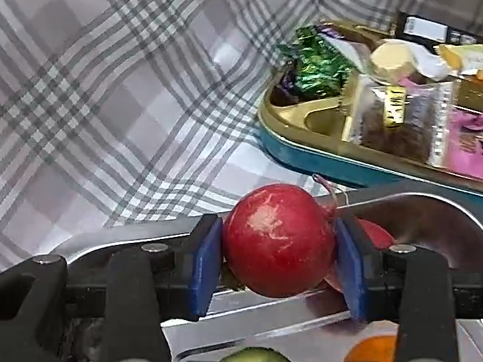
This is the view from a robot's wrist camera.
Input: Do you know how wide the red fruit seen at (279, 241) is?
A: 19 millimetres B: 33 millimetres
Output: B
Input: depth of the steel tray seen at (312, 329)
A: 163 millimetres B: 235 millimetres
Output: B
